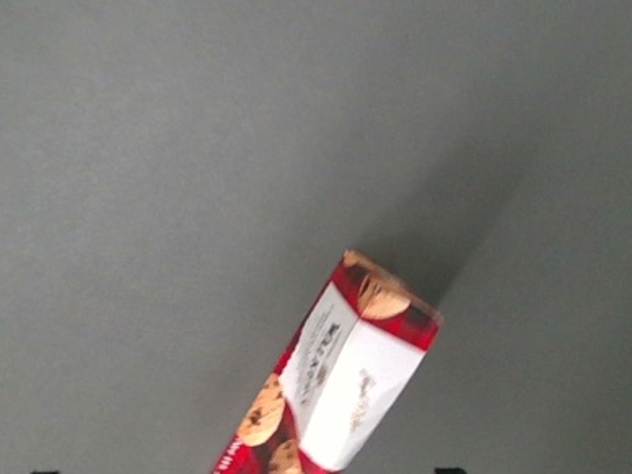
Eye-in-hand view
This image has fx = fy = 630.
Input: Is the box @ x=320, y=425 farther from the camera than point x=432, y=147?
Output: No
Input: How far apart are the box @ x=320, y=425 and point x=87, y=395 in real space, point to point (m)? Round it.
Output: 0.16
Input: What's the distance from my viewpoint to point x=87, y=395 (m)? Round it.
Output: 0.39
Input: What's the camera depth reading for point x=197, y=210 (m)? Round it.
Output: 0.38
